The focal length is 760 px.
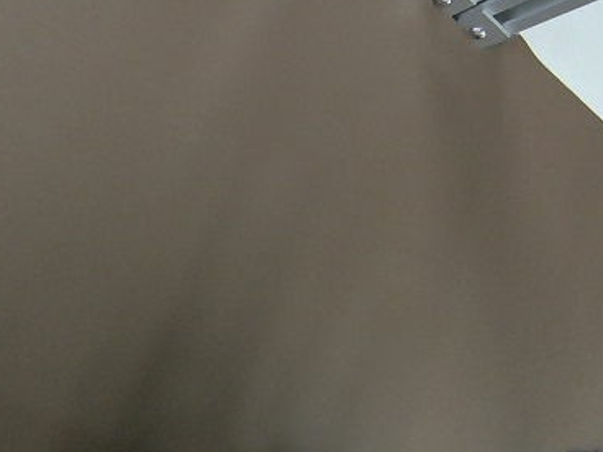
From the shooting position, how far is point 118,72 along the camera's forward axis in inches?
13.45

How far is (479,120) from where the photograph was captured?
0.48 metres

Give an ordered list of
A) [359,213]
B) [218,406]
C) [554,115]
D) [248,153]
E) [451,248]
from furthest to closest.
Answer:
[554,115]
[451,248]
[359,213]
[248,153]
[218,406]

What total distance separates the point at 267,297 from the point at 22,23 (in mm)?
166

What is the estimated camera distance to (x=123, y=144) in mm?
336

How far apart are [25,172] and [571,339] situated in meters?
0.35

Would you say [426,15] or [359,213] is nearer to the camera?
[359,213]

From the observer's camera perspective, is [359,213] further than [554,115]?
No

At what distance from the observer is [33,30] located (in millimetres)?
321

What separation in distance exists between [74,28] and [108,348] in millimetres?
141

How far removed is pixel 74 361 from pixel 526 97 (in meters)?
0.34

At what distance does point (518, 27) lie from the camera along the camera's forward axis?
1.489 feet

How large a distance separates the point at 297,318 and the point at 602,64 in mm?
412

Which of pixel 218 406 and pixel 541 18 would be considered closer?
pixel 218 406

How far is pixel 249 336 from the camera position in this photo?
35.5 cm

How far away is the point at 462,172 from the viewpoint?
462 millimetres

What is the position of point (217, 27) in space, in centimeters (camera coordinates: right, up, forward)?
(-4.2, 10.0, 37.7)

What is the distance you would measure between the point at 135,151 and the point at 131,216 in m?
0.03

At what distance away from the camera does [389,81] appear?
0.44 m

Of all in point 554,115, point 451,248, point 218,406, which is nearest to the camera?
point 218,406

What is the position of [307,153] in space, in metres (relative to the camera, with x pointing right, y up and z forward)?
(0.003, 0.038, 0.396)

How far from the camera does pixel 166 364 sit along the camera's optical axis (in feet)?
1.07

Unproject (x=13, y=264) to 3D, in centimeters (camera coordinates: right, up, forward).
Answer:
(-11.4, -1.5, 29.9)
